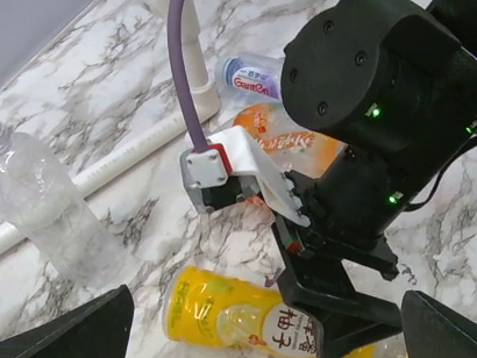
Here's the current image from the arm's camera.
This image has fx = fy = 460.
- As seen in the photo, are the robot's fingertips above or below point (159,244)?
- Below.
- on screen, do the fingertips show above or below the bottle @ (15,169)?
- Below.
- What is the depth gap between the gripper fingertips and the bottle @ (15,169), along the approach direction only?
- 17.4 cm.
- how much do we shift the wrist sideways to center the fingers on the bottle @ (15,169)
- Left 19.2 cm.
